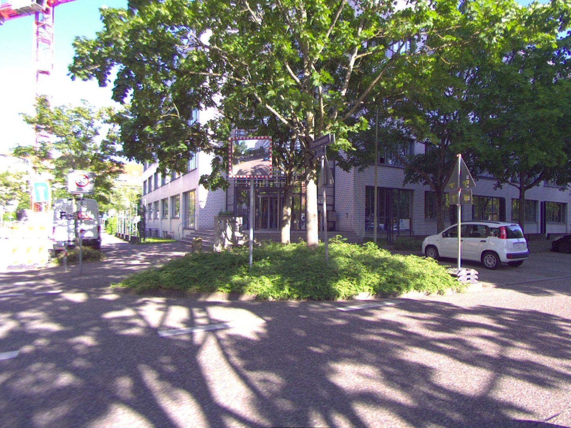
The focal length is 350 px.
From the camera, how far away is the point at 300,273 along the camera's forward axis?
739cm

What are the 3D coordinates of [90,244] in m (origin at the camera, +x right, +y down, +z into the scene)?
(-8.25, 1.25, 15.16)

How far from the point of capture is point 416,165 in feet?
73.3

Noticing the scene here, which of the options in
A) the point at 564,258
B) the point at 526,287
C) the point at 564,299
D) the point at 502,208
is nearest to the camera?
the point at 564,299

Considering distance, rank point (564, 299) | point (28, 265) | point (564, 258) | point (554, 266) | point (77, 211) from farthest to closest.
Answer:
point (77, 211) > point (564, 258) > point (28, 265) > point (554, 266) > point (564, 299)

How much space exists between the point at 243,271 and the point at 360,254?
2.82 metres

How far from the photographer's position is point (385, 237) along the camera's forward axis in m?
20.2

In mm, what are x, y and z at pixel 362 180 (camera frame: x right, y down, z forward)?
(4985, -2097, 22669)

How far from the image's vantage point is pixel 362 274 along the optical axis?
7.51 metres

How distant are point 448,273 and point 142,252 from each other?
478 inches

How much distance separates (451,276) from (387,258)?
4.95ft

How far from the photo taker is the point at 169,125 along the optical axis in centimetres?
1186

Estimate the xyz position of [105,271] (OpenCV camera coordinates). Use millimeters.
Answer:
(-5080, 1581, 10106)

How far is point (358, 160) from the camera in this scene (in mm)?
20692

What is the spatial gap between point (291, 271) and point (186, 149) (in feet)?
36.1

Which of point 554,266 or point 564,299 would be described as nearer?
point 564,299

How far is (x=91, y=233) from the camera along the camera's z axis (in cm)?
1752

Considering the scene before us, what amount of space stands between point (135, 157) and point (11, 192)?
136 feet

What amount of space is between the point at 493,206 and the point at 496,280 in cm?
2523

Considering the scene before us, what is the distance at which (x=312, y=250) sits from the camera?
364 inches

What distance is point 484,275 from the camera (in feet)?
30.8

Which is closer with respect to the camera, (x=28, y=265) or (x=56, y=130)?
(x=28, y=265)

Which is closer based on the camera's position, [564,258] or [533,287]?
[533,287]
